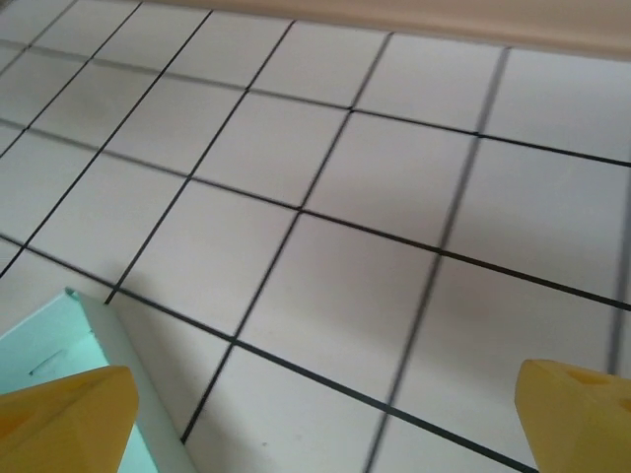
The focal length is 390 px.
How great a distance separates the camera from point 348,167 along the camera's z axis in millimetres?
289

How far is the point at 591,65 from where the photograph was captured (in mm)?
296

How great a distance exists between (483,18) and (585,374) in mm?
347

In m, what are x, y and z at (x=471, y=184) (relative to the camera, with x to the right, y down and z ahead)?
(0.107, -0.038, 0.265)

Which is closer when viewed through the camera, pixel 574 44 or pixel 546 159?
pixel 546 159

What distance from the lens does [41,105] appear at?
388 millimetres

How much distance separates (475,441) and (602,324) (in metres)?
0.096

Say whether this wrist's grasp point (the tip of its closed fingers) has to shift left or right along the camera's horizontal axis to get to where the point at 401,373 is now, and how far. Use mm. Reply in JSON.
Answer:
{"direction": "right", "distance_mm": 46}

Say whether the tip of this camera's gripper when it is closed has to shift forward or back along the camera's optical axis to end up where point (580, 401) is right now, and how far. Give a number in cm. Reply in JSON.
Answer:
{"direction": "back", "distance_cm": 2.2}

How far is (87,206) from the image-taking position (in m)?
0.315

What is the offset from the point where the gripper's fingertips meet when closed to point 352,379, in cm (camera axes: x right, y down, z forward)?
(1.9, 4.4, 12.7)

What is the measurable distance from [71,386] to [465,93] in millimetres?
316

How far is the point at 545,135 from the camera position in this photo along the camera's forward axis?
27.3 centimetres

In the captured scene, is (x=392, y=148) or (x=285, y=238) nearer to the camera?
(x=285, y=238)

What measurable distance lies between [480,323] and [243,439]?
0.149 metres

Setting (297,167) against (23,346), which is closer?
(23,346)

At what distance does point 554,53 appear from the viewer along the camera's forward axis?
1.007ft

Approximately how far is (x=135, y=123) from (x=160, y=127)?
1.10 inches

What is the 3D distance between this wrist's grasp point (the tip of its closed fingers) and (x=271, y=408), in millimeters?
143

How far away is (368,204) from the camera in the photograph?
0.271m

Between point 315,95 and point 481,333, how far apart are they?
0.750ft

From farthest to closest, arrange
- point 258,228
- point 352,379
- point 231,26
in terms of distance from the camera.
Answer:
point 231,26 > point 258,228 > point 352,379

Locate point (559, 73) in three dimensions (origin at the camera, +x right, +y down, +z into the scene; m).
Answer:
(0.188, -0.129, 0.297)

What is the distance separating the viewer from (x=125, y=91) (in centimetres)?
37.6

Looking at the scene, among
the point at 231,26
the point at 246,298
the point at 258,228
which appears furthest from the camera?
the point at 231,26

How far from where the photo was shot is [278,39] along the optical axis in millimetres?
373

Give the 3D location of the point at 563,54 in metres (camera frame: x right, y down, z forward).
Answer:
(0.197, -0.147, 0.305)
